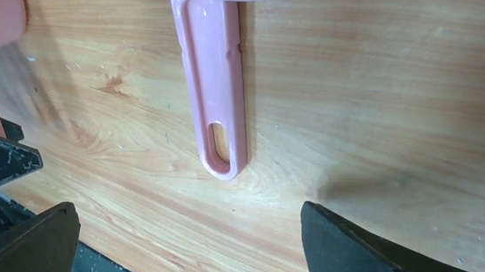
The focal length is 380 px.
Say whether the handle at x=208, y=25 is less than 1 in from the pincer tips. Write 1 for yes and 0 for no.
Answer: 0
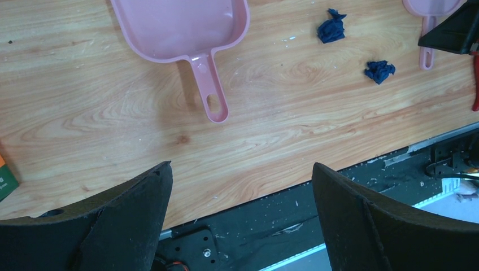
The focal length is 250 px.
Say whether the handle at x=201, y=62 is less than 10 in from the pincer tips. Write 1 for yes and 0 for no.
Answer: 1
